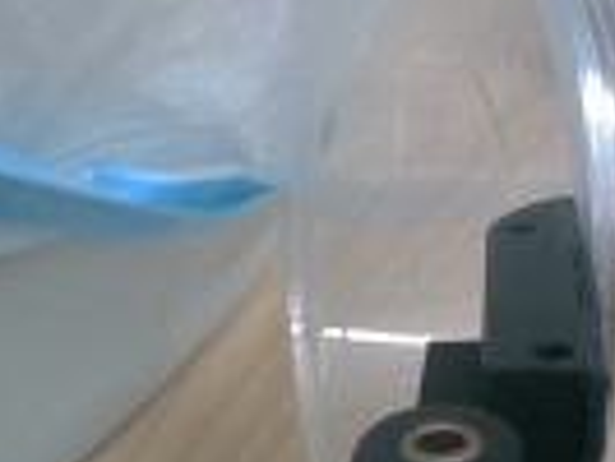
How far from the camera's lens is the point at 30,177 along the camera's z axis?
0.146 m

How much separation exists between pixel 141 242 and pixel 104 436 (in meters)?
0.060

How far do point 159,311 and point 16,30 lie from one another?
0.335ft

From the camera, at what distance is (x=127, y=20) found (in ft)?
0.476

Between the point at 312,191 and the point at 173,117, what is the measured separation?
0.130 feet

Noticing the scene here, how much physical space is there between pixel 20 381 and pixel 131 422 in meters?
0.053

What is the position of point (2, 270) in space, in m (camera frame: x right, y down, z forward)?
(-0.047, 0.006, 0.174)

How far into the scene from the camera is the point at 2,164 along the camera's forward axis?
141 mm

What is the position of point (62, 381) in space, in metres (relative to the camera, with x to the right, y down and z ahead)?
(-0.047, 0.030, 0.211)

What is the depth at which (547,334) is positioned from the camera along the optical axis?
0.267ft

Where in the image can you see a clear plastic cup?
(589, 164)

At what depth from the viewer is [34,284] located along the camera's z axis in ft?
0.602

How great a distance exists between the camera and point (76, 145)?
158 mm

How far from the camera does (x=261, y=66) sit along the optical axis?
0.179m

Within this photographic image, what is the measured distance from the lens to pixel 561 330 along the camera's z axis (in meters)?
0.082
